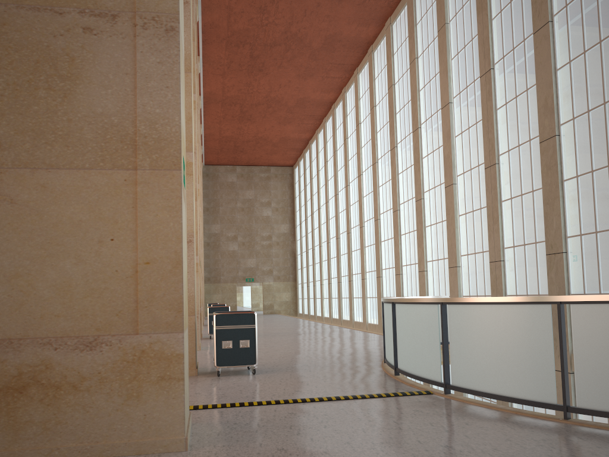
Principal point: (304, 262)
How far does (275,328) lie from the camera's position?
107 ft

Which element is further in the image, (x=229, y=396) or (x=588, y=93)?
(x=588, y=93)

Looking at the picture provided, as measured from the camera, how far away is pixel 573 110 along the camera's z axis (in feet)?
49.5

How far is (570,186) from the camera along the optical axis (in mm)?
15314

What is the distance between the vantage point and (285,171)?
6210 centimetres

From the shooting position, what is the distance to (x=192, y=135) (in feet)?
43.9

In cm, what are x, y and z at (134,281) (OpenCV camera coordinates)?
(-212, 23, 658)

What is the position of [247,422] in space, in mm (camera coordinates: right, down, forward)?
(-860, 2394, 7889)

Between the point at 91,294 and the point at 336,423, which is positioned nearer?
the point at 91,294

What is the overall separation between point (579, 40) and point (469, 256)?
29.0 feet

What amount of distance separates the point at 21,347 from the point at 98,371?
93 centimetres

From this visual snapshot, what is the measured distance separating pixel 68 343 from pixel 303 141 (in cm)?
4812

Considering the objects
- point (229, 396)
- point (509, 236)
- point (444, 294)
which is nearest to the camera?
point (229, 396)

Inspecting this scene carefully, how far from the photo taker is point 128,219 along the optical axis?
6.62 metres

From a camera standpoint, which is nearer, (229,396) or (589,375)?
(589,375)

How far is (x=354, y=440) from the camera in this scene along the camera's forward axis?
6.78m

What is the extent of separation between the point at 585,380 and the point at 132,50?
7505 mm

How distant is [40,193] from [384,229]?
26.1 metres

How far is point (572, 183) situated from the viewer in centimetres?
1521

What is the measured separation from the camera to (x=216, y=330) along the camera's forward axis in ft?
41.7

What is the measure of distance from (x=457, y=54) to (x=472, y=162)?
484cm

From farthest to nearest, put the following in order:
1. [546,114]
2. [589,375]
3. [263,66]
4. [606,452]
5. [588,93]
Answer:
1. [263,66]
2. [546,114]
3. [588,93]
4. [589,375]
5. [606,452]

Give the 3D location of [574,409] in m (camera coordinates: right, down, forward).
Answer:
(3.76, 2.04, 7.34)
